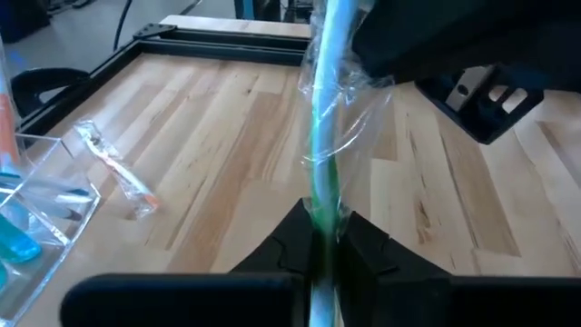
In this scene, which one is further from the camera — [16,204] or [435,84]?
[16,204]

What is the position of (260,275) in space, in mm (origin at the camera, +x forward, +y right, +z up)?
(36, -4, -14)

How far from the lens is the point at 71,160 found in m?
0.34

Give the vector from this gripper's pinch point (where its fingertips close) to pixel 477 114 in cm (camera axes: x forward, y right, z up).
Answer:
(4.1, 8.5, 4.5)

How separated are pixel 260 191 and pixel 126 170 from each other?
15.2 cm

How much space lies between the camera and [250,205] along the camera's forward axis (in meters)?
0.29

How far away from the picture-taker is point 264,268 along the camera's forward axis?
2.36 inches

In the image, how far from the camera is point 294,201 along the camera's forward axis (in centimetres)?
29.7

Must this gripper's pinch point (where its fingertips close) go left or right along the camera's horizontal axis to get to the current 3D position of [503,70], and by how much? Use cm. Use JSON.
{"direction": "right", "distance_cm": 7.7}

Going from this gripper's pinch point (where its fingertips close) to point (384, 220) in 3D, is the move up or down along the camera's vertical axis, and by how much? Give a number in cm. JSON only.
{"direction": "down", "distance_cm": 3.3}

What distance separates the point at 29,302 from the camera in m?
0.23

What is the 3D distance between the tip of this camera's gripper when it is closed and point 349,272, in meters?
0.04

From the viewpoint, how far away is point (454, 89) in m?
0.15

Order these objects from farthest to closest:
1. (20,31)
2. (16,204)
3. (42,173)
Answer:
1. (20,31)
2. (42,173)
3. (16,204)

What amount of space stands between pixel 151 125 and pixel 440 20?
0.39 metres

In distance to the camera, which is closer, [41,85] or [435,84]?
[435,84]

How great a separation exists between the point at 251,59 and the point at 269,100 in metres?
0.12

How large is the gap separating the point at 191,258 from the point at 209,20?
1.796ft

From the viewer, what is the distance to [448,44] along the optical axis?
2.76 inches

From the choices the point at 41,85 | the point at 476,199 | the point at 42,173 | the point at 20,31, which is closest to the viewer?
the point at 42,173

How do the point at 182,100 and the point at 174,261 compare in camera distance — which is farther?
the point at 182,100

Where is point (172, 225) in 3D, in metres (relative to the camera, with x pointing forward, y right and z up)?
(0.278, -0.114, -0.057)

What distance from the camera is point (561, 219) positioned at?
0.28 m

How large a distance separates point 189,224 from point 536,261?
1.016ft

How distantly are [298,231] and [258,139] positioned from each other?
294mm

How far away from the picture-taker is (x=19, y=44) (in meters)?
2.46

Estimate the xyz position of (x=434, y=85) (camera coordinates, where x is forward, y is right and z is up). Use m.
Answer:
(0.166, 0.081, 0.046)
